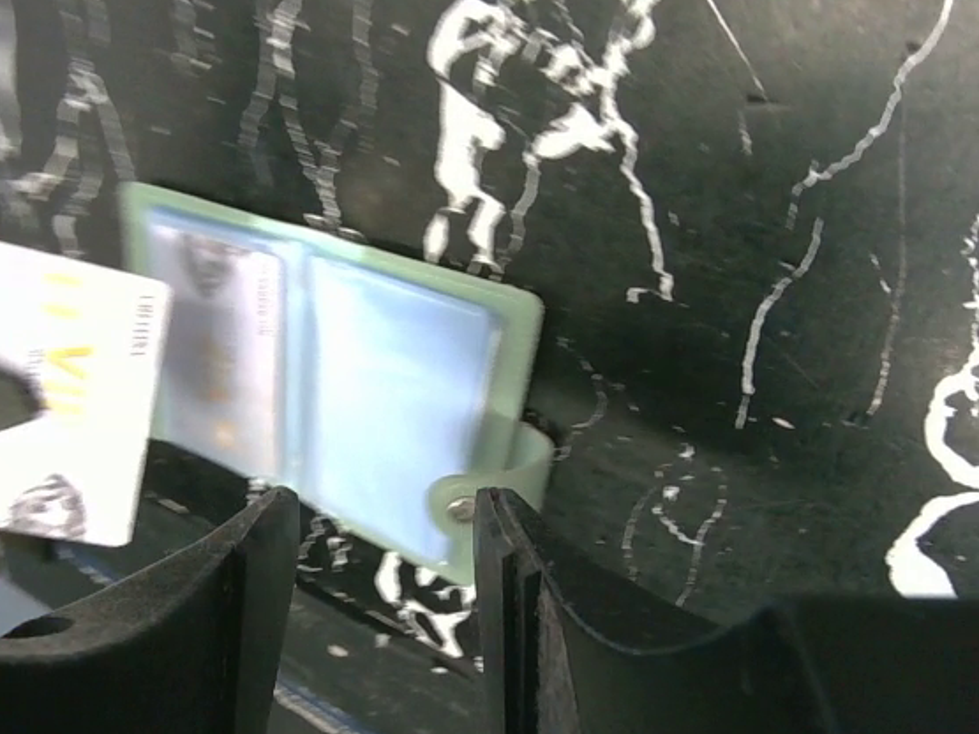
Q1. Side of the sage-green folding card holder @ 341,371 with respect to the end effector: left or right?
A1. left

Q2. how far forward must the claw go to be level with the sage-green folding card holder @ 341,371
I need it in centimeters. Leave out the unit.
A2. 7.4

